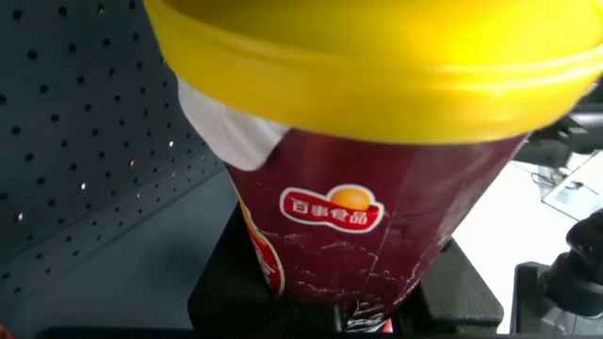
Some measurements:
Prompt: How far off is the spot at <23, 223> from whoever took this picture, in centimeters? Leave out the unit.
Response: 25.1

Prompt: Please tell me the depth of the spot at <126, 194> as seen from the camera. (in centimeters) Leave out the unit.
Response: 33.3

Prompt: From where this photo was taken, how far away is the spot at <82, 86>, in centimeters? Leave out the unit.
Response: 24.3

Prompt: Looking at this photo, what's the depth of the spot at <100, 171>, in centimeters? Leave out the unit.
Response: 29.3

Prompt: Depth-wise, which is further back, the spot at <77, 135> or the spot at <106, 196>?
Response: spot at <106, 196>

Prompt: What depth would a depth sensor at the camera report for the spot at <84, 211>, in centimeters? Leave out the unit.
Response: 29.7

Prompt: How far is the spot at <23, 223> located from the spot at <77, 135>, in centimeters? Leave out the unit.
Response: 8.4

